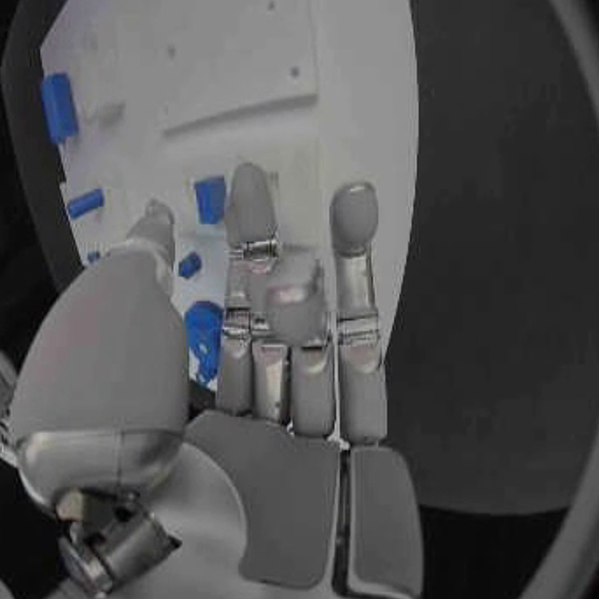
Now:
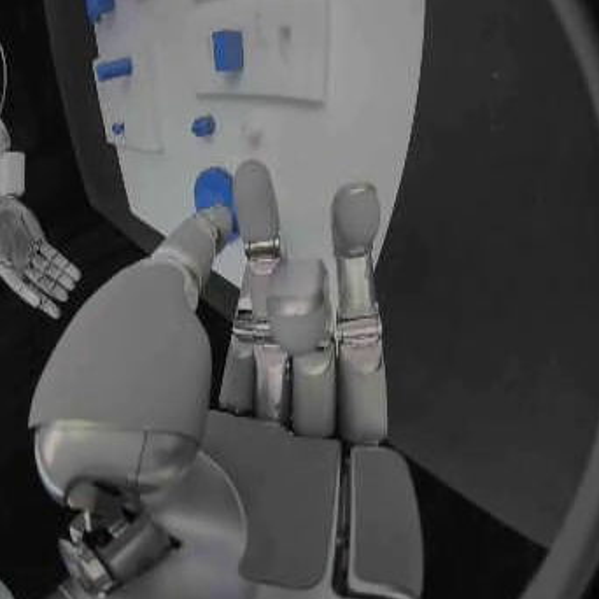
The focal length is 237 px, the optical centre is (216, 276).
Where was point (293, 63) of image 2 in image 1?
[281, 208]
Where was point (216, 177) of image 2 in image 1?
[205, 315]
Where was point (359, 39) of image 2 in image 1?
[347, 173]
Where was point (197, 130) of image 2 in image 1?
[183, 275]
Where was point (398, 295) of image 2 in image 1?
[399, 388]
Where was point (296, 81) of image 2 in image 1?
[286, 226]
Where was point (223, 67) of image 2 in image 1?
[206, 221]
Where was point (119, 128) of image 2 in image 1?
[95, 256]
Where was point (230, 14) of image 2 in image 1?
[207, 155]
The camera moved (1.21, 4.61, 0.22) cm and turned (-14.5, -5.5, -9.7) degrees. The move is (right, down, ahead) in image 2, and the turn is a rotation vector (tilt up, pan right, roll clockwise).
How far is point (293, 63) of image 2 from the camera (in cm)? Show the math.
Match in image 1: (281, 208)
Lens distortion: too large to triangulate
Estimated depth ≈ 11.6 cm
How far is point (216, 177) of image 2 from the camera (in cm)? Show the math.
Match in image 1: (205, 315)
Lens distortion: too large to triangulate
Estimated depth ≈ 20.1 cm
